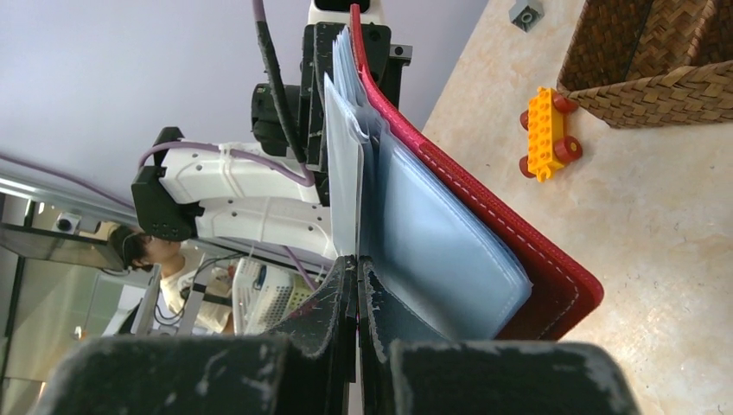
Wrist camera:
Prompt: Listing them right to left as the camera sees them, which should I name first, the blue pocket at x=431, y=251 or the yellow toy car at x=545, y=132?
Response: The yellow toy car.

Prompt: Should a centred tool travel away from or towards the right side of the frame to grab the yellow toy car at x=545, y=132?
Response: Towards.

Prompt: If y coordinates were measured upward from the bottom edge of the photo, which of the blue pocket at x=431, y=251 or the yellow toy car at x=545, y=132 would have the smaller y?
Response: The blue pocket.

